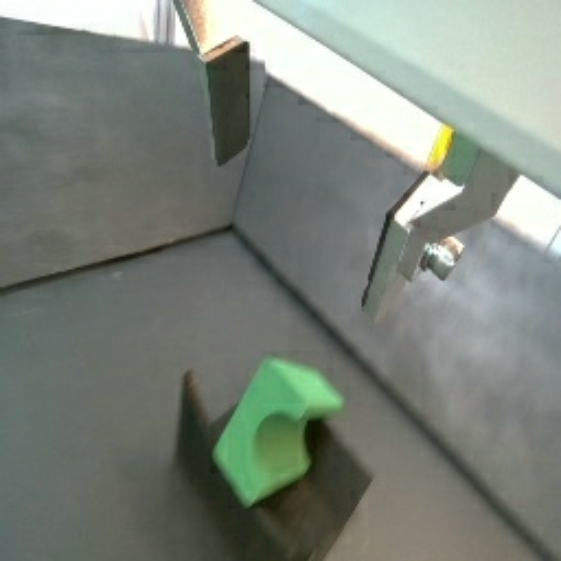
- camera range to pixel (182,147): 47.8 cm
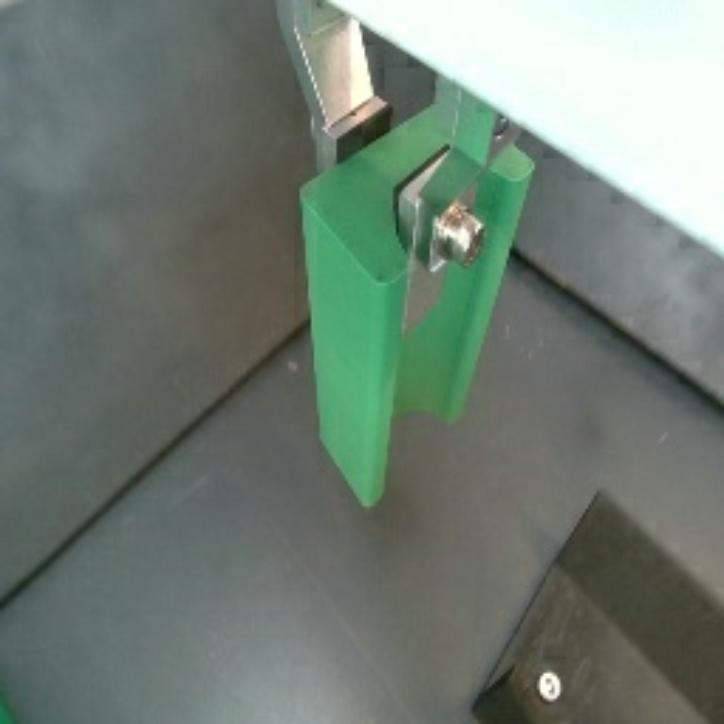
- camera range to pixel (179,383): 29.3 cm
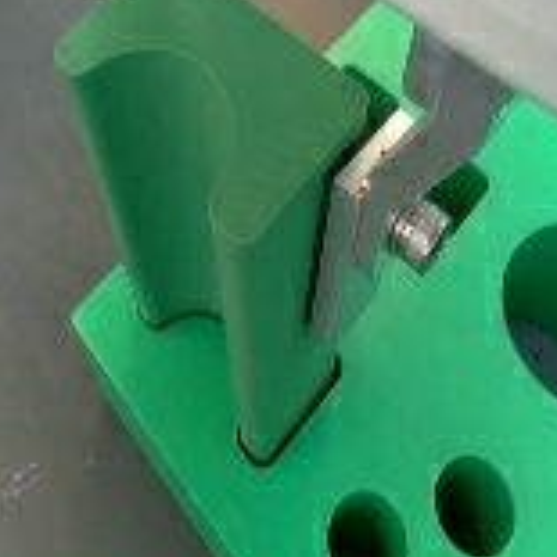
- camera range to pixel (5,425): 21.5 cm
